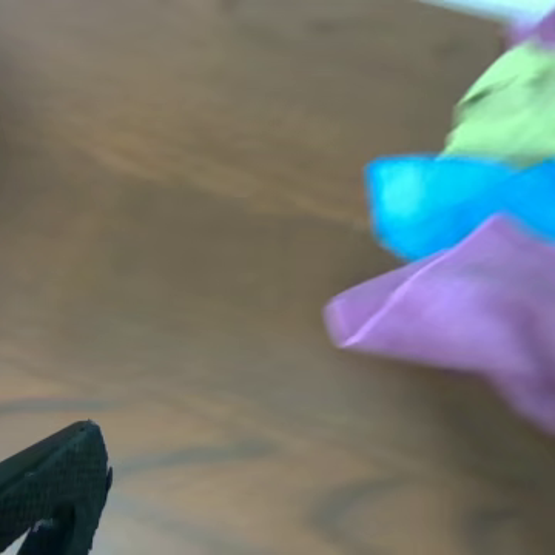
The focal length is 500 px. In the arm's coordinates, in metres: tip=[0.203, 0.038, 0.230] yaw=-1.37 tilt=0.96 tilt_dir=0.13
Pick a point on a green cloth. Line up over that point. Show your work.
Green cloth: pixel (549, 107)
Spot straight below the gripper: (299, 530)
Gap right in the image ≈ 0.200 m
Gap up in the image ≈ 0.331 m
Image right, in the arm's axes = (cos(yaw), sin(yaw)) = (cos(-1.37), sin(-1.37)) = (0.199, -0.980)
Image up, in the arm's axes = (-sin(yaw), cos(yaw)) = (0.980, 0.199)
Move = gap right × image right + gap up × image up = 0.200 × (0.199, -0.980) + 0.331 × (0.980, 0.199) = (0.364, -0.130) m
New position = tip + move = (0.203, 0.038) + (0.364, -0.130) = (0.567, -0.092) m
Length of the move = √(0.364² + (-0.130)²) = 0.387 m
Lined up before the move (within 0.02 m)? 0.387 ≥ 0.02, so no
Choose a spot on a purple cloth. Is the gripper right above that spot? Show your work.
Purple cloth: pixel (515, 310)
Spot straight below the gripper: (299, 530)
Gap right in the image ≈ 0.140 m
Gap up in the image ≈ 0.136 m
Image right, in the arm's axes = (cos(yaw), sin(yaw)) = (cos(-1.37), sin(-1.37)) = (0.199, -0.980)
Image up, in the arm's axes = (-sin(yaw), cos(yaw)) = (0.980, 0.199)
Move = gap right × image right + gap up × image up = 0.140 × (0.199, -0.980) + 0.136 × (0.980, 0.199) = (0.161, -0.110) m
New position = tip + move = (0.203, 0.038) + (0.161, -0.110) = (0.364, -0.072) m
Length of the move = √(0.161² + (-0.110)²) = 0.195 m
Lined up (within 0.02 m)? 0.195 ≥ 0.02, so no
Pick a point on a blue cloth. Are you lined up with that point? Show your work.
Blue cloth: pixel (435, 195)
Spot straight below the gripper: (299, 530)
Gap right in the image ≈ 0.102 m
Gap up in the image ≈ 0.257 m
Image right, in the arm's axes = (cos(yaw), sin(yaw)) = (cos(-1.37), sin(-1.37)) = (0.199, -0.980)
Image up, in the arm's axes = (-sin(yaw), cos(yaw)) = (0.980, 0.199)
Move = gap right × image right + gap up × image up = 0.102 × (0.199, -0.980) + 0.257 × (0.980, 0.199) = (0.272, -0.049) m
New position = tip + move = (0.203, 0.038) + (0.272, -0.049) = (0.475, -0.011) m
Length of the move = √(0.272² + (-0.049)²) = 0.276 m
Lined up (within 0.02 m)? 0.276 ≥ 0.02, so no
